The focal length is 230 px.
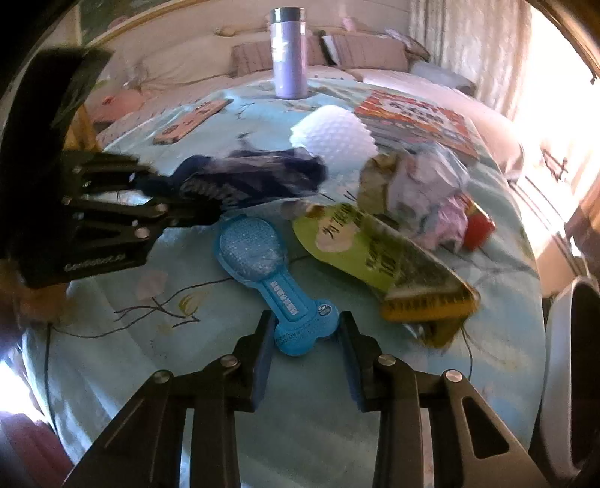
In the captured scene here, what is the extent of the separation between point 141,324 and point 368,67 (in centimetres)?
205.1

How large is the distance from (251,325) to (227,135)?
266mm

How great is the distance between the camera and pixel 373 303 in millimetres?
130

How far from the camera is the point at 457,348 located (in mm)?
107

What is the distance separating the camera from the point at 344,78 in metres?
1.120

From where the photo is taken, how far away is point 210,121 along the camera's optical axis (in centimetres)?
31.9

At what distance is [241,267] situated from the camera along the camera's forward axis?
131mm

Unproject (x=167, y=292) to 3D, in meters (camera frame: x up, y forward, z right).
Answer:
(-0.024, 0.137, -0.093)

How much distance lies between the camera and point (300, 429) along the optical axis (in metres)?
0.090

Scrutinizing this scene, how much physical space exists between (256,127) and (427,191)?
0.870 ft

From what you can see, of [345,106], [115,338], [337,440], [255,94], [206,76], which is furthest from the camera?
[206,76]

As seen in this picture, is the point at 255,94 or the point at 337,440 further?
the point at 255,94

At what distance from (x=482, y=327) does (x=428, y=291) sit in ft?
0.198

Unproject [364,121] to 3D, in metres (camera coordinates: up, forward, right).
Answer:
(0.155, 0.224, 0.068)

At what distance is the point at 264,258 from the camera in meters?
0.133

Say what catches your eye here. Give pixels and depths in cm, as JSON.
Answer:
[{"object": "blue spoon-shaped packet", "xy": [275, 277], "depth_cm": 12.9}]

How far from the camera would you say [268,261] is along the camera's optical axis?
0.433 feet
